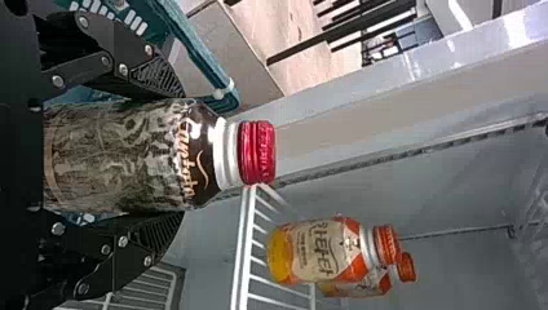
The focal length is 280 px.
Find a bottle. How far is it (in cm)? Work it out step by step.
Location: (147, 158)
Endpoints: (158, 101), (160, 210)
Apparent span = sqrt((160 - 158)^2 + (210 - 101)^2) = 109 px
Real span ≈ 5.8 cm
Distance = focal length * real span / apparent span = 280 * 5.8 / 109 = 14.9 cm
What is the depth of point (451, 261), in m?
0.466
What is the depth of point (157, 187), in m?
0.141
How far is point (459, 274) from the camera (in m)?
0.454
